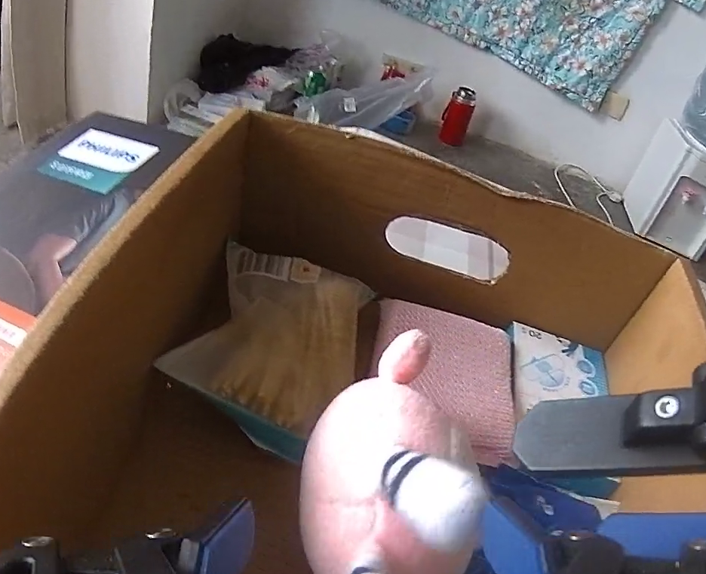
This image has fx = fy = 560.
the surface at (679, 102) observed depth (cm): 155
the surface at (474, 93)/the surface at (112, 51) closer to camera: surface at (112, 51)
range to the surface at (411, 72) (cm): 174
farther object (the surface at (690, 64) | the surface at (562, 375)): surface at (690, 64)
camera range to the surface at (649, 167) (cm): 162
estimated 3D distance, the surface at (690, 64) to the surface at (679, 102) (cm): 14
